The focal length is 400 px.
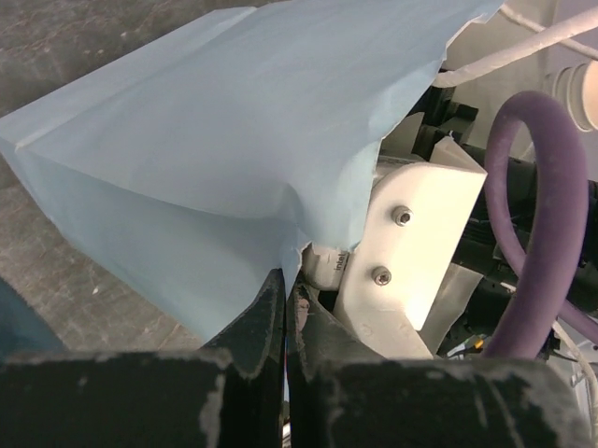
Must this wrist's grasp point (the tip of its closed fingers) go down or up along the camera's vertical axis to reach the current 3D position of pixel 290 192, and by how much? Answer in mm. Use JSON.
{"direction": "up", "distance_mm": 29}

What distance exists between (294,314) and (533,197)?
0.127 meters

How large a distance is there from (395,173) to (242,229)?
0.060 meters

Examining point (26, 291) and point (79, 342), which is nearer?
point (26, 291)

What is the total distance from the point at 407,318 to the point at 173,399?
4.35 inches

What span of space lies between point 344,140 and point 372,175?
1.7 cm

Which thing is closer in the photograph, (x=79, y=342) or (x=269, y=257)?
(x=269, y=257)

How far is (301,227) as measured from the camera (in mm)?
127

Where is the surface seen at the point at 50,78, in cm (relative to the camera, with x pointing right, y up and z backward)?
(-20.4, 11.9, -32.5)

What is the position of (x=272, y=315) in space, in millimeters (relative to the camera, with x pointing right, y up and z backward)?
(-6, -22, -97)

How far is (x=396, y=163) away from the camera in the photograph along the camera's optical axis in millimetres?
119

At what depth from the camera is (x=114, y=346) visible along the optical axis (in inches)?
14.07

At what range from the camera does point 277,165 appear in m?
0.137

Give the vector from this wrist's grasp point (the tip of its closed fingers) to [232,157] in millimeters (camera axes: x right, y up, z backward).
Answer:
(-20, 44, -3)

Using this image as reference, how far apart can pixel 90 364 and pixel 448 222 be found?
0.359 ft

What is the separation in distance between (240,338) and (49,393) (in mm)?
54

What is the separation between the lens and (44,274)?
0.327 metres

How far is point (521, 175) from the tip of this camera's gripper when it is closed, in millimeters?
111

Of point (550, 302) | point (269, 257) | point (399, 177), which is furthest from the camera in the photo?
point (269, 257)

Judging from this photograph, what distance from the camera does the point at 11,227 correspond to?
315 millimetres

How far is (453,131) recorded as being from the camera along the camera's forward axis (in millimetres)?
189

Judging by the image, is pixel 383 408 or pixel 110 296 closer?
pixel 383 408

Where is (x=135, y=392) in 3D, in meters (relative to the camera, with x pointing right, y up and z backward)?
(-0.013, -0.013, -0.031)

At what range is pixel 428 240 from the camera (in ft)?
0.405

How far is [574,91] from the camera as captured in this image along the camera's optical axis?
49.5 cm

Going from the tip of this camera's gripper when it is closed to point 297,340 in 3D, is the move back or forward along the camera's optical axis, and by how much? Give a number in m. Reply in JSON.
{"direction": "back", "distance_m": 0.067}

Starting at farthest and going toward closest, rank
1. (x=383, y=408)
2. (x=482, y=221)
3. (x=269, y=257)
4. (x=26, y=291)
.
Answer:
(x=26, y=291), (x=482, y=221), (x=269, y=257), (x=383, y=408)
